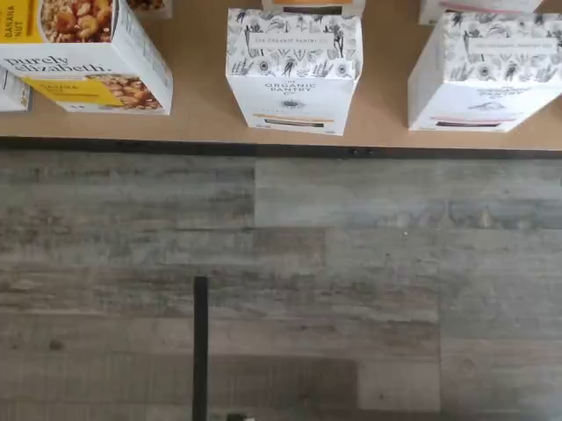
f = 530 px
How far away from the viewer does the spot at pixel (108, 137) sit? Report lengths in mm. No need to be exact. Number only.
674
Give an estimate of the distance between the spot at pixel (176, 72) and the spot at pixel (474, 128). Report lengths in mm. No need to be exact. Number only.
374
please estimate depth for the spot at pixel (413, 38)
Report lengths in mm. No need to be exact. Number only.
670
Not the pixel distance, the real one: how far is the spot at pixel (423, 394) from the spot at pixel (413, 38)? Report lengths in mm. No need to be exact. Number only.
454
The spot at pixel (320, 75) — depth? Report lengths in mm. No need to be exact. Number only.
482
